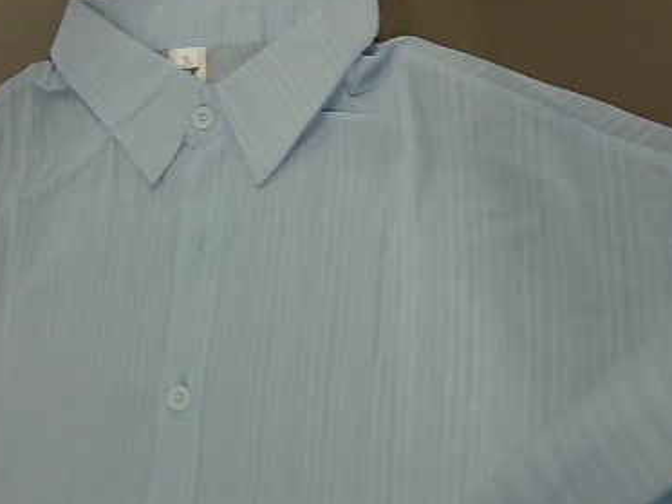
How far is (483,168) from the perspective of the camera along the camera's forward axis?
38.1cm

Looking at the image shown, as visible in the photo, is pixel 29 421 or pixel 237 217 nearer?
pixel 237 217

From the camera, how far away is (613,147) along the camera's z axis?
1.170 ft

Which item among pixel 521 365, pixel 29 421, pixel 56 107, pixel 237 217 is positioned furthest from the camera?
pixel 56 107

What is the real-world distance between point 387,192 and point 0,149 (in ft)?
0.858

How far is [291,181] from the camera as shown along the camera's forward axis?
424 mm

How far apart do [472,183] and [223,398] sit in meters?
0.163

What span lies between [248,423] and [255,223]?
0.100 m

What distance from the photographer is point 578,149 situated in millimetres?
363

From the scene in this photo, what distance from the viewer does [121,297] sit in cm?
45.8

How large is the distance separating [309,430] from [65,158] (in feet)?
0.732

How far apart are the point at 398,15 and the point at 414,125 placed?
2.40 inches

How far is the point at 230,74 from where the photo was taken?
44.8 cm

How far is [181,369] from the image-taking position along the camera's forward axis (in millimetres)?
434

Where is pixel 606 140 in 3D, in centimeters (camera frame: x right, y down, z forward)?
(11.7, -4.9, 35.9)

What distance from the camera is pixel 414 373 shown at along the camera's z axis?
38.0 cm

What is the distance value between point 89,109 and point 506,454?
30.6cm

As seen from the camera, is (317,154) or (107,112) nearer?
(317,154)

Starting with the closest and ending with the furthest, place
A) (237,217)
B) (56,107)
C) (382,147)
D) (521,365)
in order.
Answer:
(521,365) < (382,147) < (237,217) < (56,107)

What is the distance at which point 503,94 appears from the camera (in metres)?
0.382

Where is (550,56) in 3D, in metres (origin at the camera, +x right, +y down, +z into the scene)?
(0.098, -0.090, 0.378)

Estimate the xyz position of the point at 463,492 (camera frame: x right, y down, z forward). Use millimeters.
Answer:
(55, 103, 363)
